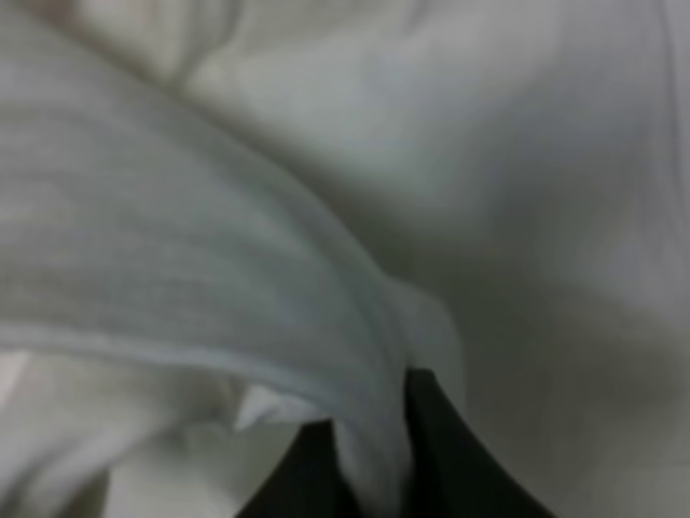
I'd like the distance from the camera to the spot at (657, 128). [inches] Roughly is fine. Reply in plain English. Its depth is about 10 in.
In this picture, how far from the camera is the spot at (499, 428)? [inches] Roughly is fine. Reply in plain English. I'd estimate 10 in.
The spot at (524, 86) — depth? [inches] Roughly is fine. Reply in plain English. It's 9 in away.
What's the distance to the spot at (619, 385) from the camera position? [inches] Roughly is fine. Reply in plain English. That's 10 in.
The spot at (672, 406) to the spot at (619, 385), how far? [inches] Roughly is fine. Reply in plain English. Around 1 in, point to point.
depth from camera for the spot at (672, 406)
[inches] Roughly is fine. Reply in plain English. I'd estimate 11 in.
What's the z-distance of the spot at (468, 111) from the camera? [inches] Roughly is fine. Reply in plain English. Roughly 9 in from the viewpoint.
